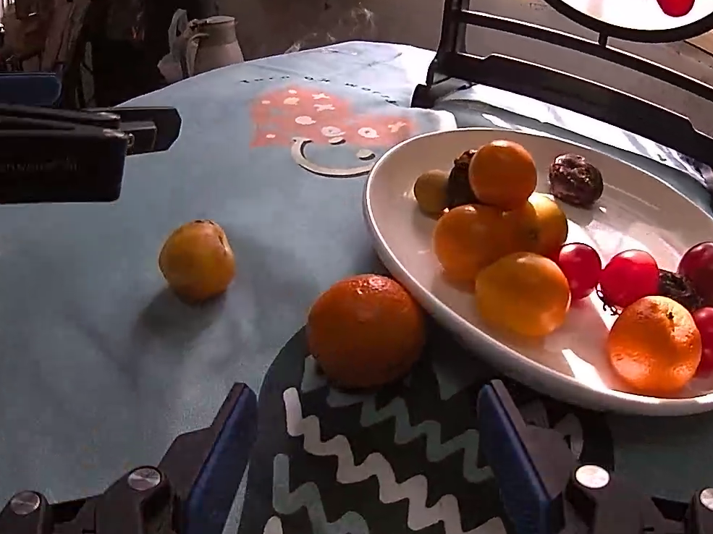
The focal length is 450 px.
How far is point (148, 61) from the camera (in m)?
1.327
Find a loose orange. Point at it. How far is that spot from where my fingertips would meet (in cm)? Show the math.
Where the fingertips would meet: at (375, 400), depth ≈ 12.9 cm
Loose orange: at (366, 331), depth ≈ 16.0 cm
Ahead = object depth - fingertip depth = 16.0 - 12.9 = 3.1 cm
Right of the fingertips ≈ -0.3 cm
Down from the fingertips ≈ -1.7 cm
Straight-line distance = √(ahead² + right² + down²) = √(3.1² + (-0.3)² + (-1.7)²) = 3.5 cm
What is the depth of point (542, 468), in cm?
7.9
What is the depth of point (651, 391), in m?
0.156
